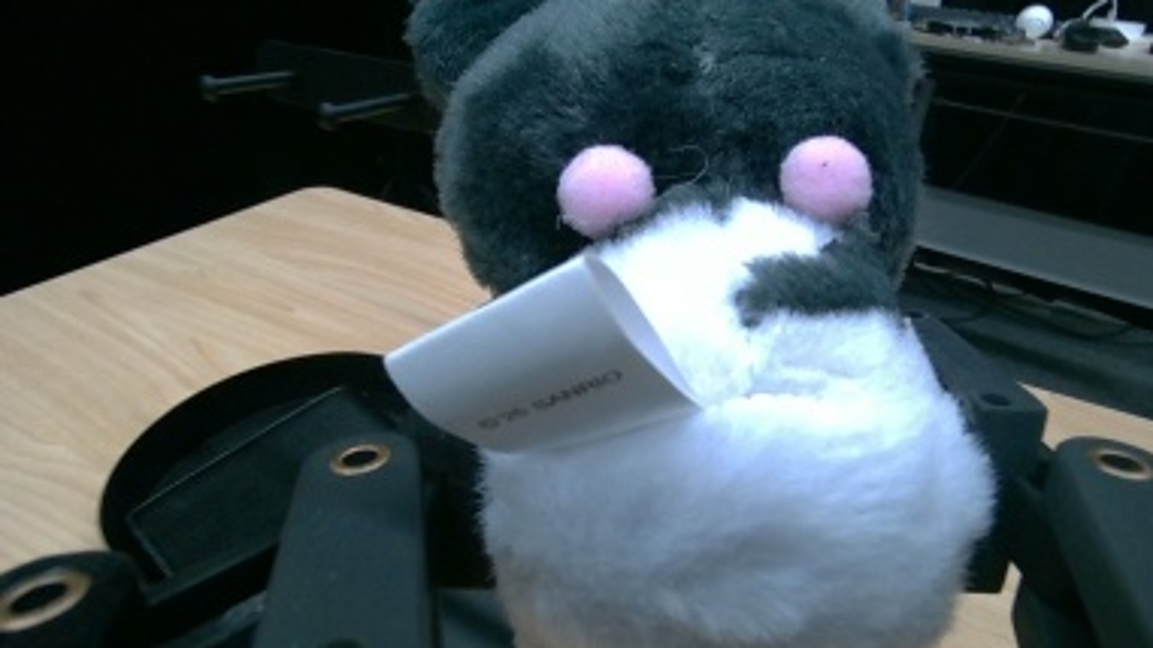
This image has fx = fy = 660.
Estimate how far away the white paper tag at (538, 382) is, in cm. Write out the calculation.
Actual span ~ 1.6 cm
Edges: (497, 300), (571, 446)
Span in the image = sqrt((571 - 497)**2 + (446 - 300)**2) = 164 px
Distance from the camera = focal length * actual span / span in the image = 660 * 1.6 / 164 = 6.4 cm
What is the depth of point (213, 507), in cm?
29.0
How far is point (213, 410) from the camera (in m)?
0.339
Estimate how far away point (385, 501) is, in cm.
6.7
